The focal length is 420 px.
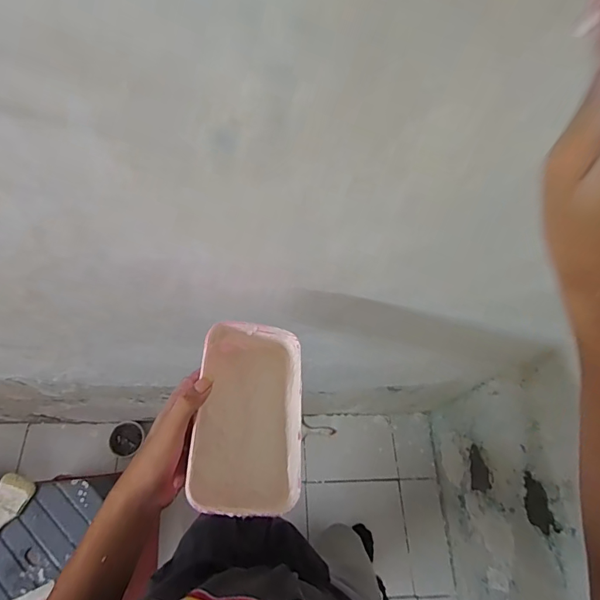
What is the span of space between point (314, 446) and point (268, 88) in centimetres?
135.3

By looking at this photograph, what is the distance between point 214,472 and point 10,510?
2.238ft

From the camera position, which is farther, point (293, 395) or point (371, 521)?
point (371, 521)

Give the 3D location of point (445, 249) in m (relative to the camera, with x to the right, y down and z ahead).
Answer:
(0.164, -0.058, 0.483)

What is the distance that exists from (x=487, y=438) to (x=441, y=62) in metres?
1.10

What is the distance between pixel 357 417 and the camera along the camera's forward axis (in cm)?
153.5

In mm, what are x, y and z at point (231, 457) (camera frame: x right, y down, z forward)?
(-77, 173, 486)

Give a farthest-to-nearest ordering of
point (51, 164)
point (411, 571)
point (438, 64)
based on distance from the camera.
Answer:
point (411, 571) → point (51, 164) → point (438, 64)

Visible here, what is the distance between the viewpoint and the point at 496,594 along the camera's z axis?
45.16 inches

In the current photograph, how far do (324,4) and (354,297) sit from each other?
419 millimetres

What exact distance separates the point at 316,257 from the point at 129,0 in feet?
1.08

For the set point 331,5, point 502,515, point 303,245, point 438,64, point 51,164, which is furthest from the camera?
point 502,515

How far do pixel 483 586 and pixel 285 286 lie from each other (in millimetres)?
1115

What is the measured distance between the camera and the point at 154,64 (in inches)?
10.26

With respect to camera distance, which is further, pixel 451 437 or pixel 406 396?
pixel 451 437

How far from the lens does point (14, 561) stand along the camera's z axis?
0.87 metres

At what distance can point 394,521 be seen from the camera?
1415 millimetres

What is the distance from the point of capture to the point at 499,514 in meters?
1.12

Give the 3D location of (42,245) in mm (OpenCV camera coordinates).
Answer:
(-272, -58, 435)

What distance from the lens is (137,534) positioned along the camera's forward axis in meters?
0.41

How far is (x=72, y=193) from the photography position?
375 millimetres

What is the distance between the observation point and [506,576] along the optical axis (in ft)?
3.62

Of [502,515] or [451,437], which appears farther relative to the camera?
[451,437]
